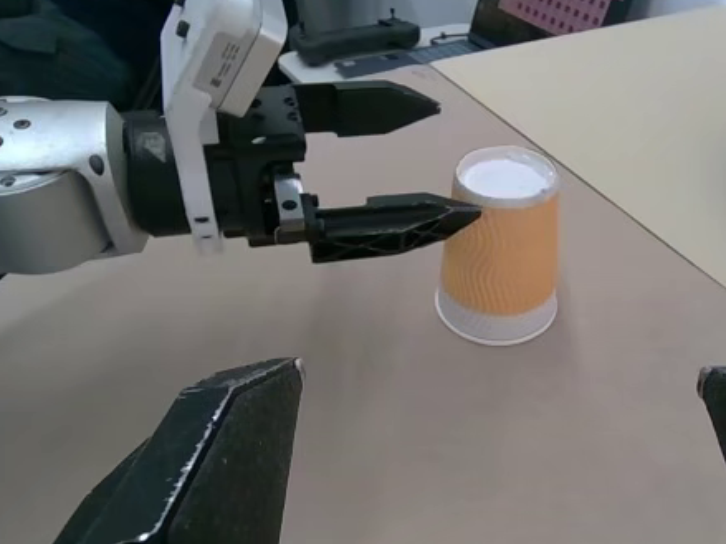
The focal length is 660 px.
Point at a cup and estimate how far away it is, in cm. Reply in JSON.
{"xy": [495, 296], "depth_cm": 34.0}
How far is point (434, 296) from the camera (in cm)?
38.3
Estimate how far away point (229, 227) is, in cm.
26.9
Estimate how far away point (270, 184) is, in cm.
26.5
